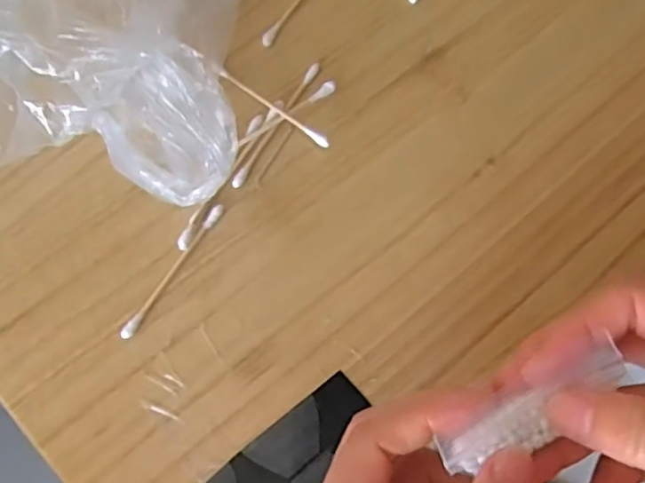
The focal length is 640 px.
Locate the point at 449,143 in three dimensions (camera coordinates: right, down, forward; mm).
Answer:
(60, -47, 304)

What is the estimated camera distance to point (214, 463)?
27.6cm

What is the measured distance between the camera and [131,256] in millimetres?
293

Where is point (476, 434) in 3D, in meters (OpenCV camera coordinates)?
(0.051, 0.064, 0.210)

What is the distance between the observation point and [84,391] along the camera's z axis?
0.282 meters

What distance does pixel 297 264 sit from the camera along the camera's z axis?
0.295 m

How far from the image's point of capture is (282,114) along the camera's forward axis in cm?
30.0

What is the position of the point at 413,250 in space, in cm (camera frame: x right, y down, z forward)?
(4.2, 0.4, 29.6)

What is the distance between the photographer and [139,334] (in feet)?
0.934

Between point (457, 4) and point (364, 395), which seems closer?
point (364, 395)

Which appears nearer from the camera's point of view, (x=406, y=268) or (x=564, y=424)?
(x=564, y=424)

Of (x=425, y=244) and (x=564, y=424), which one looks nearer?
(x=564, y=424)

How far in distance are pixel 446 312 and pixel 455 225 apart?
0.041 m

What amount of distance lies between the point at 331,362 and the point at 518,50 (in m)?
0.178

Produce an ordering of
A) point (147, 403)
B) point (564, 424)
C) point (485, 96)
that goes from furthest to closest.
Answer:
point (485, 96) > point (147, 403) > point (564, 424)

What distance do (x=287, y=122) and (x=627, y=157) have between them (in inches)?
6.42

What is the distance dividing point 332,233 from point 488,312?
80 mm

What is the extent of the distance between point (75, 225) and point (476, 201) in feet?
0.615

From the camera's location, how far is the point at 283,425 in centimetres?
28.0

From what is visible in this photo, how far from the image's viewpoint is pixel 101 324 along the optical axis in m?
0.288

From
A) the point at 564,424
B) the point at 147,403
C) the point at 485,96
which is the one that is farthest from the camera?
the point at 485,96

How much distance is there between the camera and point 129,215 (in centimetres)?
29.7
